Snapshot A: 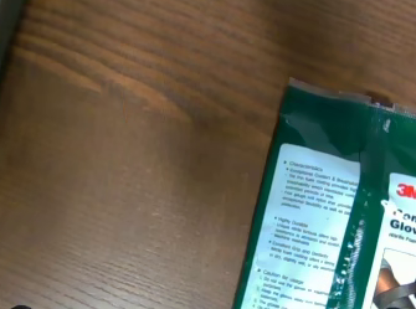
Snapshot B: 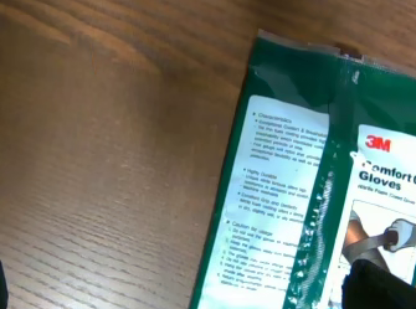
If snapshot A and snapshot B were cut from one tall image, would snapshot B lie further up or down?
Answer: down
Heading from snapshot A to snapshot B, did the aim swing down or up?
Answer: down
